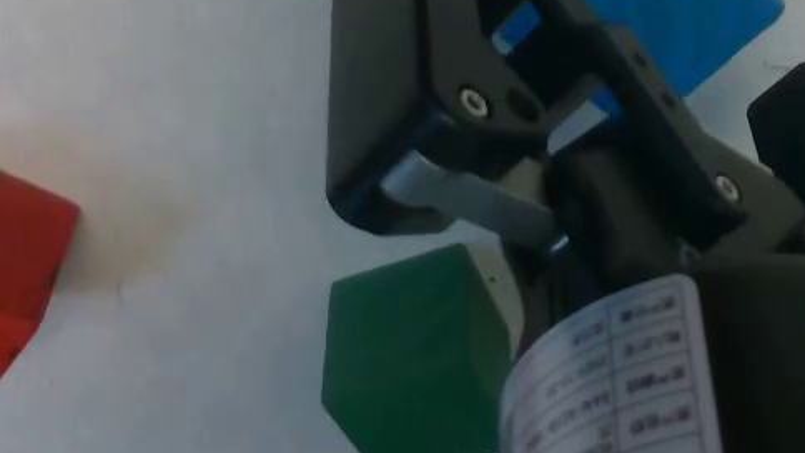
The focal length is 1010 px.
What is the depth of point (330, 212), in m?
0.326
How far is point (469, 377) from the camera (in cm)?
30.7
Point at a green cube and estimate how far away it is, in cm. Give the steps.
Location: (416, 338)
Edges: (324, 394), (508, 338)
Apparent size = √((508 - 324)² + (394 - 338)²) = 192 px
True size ≈ 6.5 cm
Depth = focal length × true size / apparent size = 1010 × 6.5 / 192 = 34.2 cm
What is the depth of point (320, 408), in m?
0.389
